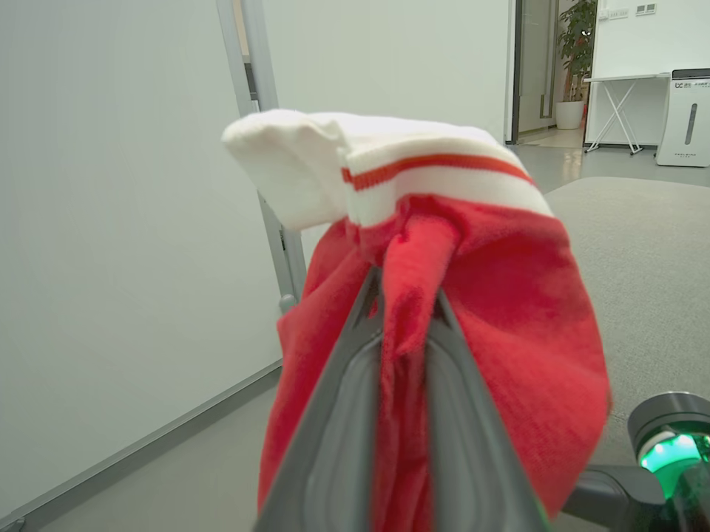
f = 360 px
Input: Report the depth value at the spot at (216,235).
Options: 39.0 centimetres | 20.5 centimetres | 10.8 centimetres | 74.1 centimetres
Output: 74.1 centimetres
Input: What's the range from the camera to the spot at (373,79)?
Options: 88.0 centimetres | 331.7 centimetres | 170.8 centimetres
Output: 88.0 centimetres
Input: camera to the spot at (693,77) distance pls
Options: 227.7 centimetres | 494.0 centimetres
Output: 227.7 centimetres
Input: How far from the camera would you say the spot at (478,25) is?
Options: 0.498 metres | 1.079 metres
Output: 1.079 metres
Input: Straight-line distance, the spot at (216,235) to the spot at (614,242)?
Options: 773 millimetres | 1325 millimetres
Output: 773 millimetres
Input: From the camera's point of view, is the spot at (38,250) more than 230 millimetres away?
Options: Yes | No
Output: Yes
